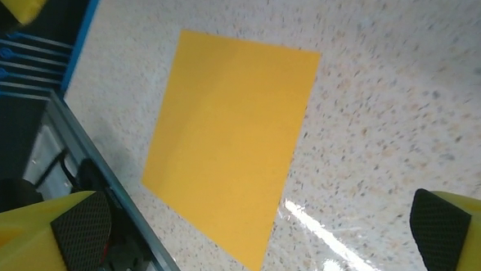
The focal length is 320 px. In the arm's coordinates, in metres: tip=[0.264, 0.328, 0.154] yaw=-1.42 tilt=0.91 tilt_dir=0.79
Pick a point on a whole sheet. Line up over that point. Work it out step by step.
Whole sheet: pixel (235, 160)
Going straight down, the gripper lands at: (398, 180)
Offset right in the picture ≈ -0.142 m
Offset up in the picture ≈ 0.016 m
Picture right, in the arm's axes = (cos(yaw), sin(yaw)) = (cos(-1.42), sin(-1.42)) = (0.150, -0.989)
Picture up, in the arm's axes = (-sin(yaw), cos(yaw)) = (0.989, 0.150)
Move = offset right × picture right + offset up × picture up = -0.142 × (0.150, -0.989) + 0.016 × (0.989, 0.150) = (-0.005, 0.143) m
New position = tip + move = (0.264, 0.328) + (-0.005, 0.143) = (0.259, 0.471) m
Length of the move = √((-0.005)² + 0.143²) = 0.143 m
Lined up already (within 0.02 m)? 0.143 ≥ 0.02, so no
